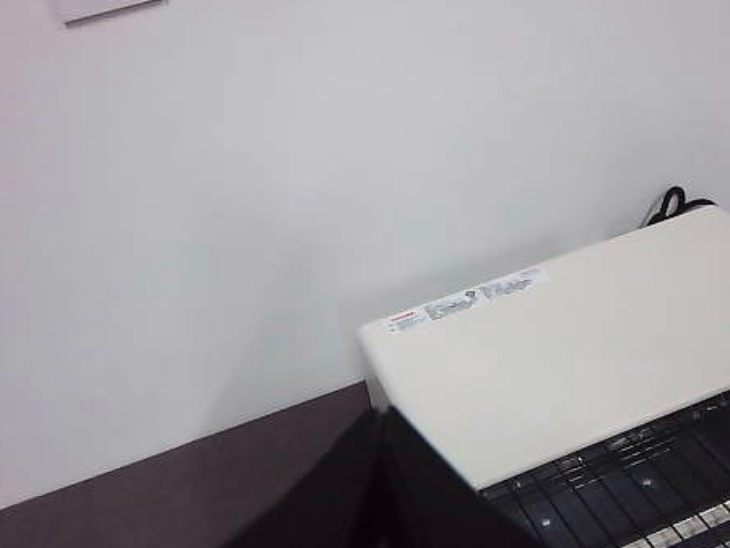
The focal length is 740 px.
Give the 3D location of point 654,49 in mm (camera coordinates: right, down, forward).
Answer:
(311, -242, 795)

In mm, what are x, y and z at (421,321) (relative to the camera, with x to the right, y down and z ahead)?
(49, 40, 627)

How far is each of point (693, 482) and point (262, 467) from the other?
43.8cm

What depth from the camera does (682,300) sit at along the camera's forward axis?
58.3cm

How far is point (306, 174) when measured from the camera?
0.751 metres

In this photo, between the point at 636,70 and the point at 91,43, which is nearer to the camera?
the point at 91,43

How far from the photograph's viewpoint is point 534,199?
0.847 metres

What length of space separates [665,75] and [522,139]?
17.6 cm

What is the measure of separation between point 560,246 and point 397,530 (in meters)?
0.829

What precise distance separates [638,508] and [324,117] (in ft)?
1.504

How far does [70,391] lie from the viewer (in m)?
0.794

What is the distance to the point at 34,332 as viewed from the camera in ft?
2.454

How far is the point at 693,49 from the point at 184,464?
73.0 cm

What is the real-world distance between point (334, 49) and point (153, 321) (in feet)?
1.099

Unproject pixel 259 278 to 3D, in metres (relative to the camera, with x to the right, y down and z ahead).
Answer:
(-0.113, 0.005, 0.794)

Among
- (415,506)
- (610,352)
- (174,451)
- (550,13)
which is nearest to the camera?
(415,506)

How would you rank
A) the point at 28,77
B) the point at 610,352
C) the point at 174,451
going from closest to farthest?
the point at 610,352
the point at 28,77
the point at 174,451

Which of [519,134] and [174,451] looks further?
[174,451]

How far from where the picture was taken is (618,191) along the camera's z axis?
0.876 metres

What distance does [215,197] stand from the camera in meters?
0.734

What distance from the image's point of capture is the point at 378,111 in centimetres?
73.9

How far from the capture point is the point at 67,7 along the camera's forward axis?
616 millimetres

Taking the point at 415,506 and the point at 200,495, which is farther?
the point at 200,495
